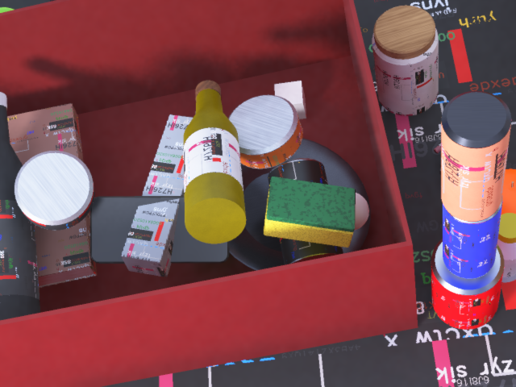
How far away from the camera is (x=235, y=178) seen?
88.8 cm

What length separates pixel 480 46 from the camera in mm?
1178

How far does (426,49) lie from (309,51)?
0.642 ft

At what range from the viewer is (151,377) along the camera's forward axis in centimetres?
103.7

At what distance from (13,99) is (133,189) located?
0.206m

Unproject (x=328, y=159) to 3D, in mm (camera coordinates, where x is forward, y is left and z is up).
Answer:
(1098, -87, 42)

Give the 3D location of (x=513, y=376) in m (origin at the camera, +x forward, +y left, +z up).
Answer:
(0.963, -0.276, -0.199)

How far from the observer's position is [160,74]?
3.893 ft

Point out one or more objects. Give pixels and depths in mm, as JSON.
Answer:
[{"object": "sponge", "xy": [310, 212], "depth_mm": 896}, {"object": "box", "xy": [162, 216], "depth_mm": 994}]

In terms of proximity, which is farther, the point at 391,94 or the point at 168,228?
the point at 391,94

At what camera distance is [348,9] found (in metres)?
1.014

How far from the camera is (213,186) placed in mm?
863

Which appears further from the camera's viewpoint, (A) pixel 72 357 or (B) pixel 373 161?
(B) pixel 373 161

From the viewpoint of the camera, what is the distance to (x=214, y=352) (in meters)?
0.994

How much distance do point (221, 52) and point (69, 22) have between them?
0.200 meters

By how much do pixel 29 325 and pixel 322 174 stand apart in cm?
35.6

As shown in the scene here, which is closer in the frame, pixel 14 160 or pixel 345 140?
pixel 14 160

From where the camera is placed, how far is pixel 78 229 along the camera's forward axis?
41.14 inches
